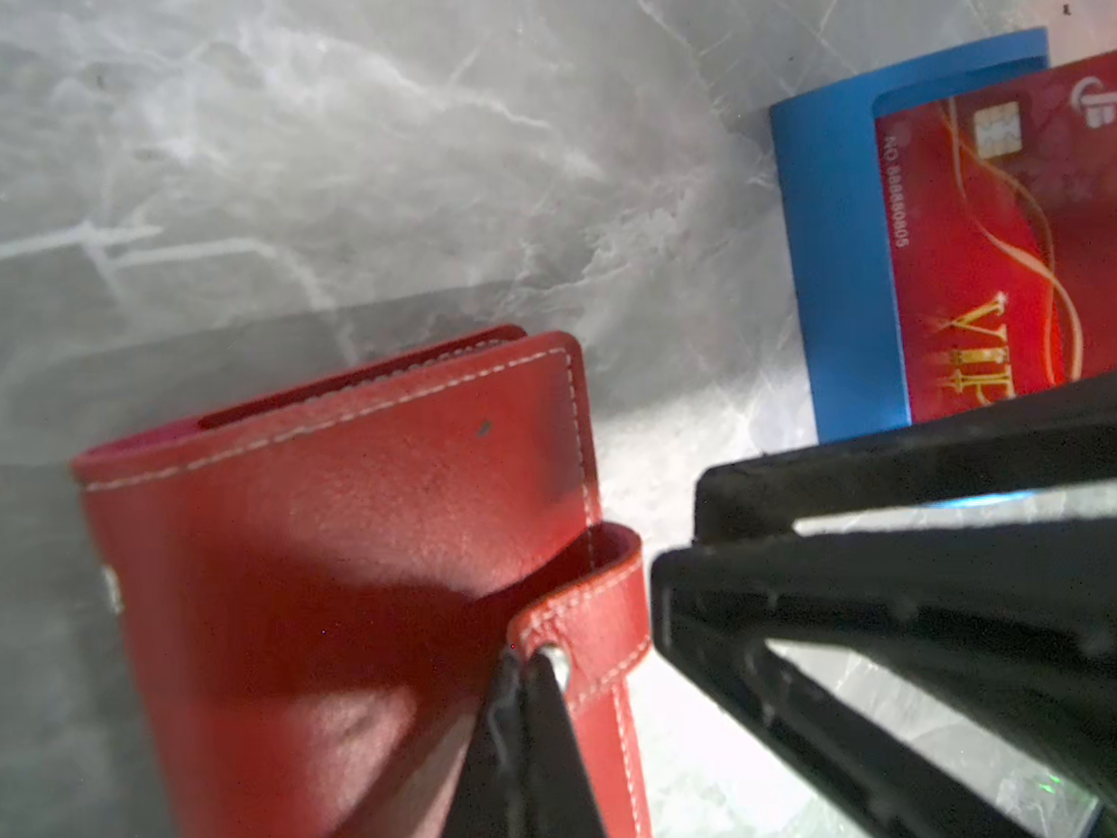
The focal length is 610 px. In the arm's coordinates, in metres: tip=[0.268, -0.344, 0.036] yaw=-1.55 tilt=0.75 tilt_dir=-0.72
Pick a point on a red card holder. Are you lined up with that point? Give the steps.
Red card holder: pixel (354, 532)
Where the gripper would land if lowered straight down: (477, 630)
Gap right in the image ~ -0.029 m
Gap up in the image ~ 0.025 m
Image right, in the arm's axes = (cos(yaw), sin(yaw)) = (cos(-1.55), sin(-1.55)) = (0.021, -1.000)
Image up, in the arm's axes = (-sin(yaw), cos(yaw)) = (1.000, 0.021)
Move = gap right * image right + gap up * image up = -0.029 * (0.021, -1.000) + 0.025 * (1.000, 0.021) = (0.024, 0.030) m
Target = tip + move = (0.268, -0.344) + (0.024, 0.030) = (0.292, -0.314) m
Length of the move = sqrt(0.024**2 + 0.030**2) = 0.038 m
Lined up (within 0.02 m)? 0.038 >= 0.02, so no
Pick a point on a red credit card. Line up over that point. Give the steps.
Red credit card: pixel (1015, 168)
Where the gripper would land if lowered straight down: (477, 630)
Gap right in the image ~ 0.118 m
Gap up in the image ~ 0.091 m
Image right, in the arm's axes = (cos(yaw), sin(yaw)) = (cos(-1.55), sin(-1.55)) = (0.021, -1.000)
Image up, in the arm's axes = (-sin(yaw), cos(yaw)) = (1.000, 0.021)
Move = gap right * image right + gap up * image up = 0.118 * (0.021, -1.000) + 0.091 * (1.000, 0.021) = (0.093, -0.116) m
Target = tip + move = (0.268, -0.344) + (0.093, -0.116) = (0.361, -0.460) m
Length of the move = sqrt(0.093**2 + (-0.116)**2) = 0.149 m
Lined up to begin with (within 0.02 m)? 0.149 >= 0.02, so no
